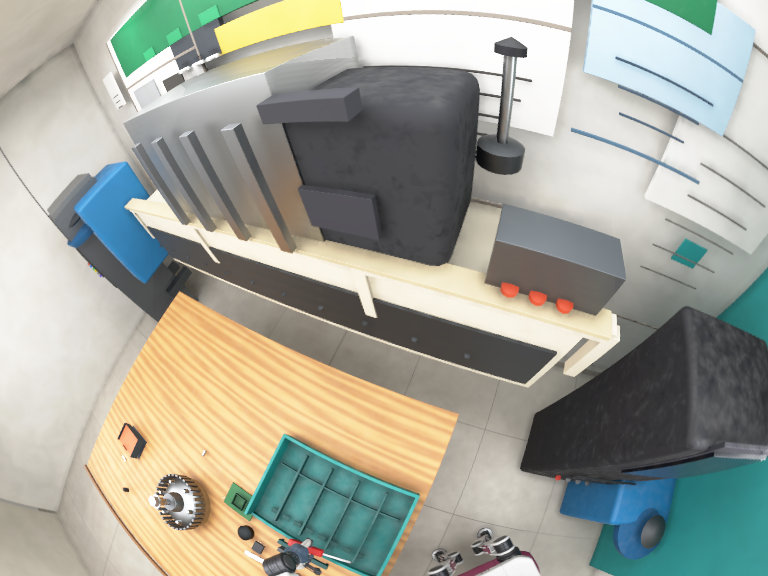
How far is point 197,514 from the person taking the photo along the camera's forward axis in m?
0.829

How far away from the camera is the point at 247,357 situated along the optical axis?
1377mm

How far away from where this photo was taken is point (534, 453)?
1374mm

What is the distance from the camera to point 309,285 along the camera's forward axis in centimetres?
116.2

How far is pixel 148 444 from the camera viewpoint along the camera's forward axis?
1106 millimetres

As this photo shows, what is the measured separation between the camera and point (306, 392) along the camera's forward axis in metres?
1.249

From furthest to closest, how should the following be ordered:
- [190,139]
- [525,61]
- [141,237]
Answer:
[141,237] → [190,139] → [525,61]

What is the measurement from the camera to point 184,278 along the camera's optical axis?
228.9cm

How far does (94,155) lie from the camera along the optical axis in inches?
61.94

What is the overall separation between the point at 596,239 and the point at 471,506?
67.02 inches

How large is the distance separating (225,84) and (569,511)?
2.453 metres

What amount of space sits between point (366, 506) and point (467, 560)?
106.8 cm

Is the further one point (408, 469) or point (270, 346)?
point (270, 346)

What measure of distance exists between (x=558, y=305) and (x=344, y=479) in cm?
100.2

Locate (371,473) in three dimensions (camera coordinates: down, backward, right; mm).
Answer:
(745, -1021, -50)

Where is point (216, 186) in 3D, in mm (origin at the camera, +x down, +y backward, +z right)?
(-315, -775, -519)

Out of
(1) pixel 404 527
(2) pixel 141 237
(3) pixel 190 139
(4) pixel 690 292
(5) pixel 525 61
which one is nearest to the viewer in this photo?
(5) pixel 525 61

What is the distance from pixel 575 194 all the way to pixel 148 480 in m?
2.438

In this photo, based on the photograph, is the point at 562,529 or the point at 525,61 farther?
the point at 562,529

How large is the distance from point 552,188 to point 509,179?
0.564 ft

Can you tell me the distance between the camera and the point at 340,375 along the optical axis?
128.2 centimetres

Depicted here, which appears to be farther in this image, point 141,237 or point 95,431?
point 95,431

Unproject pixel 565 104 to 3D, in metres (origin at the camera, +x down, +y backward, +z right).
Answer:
(-0.574, -0.672, 0.568)
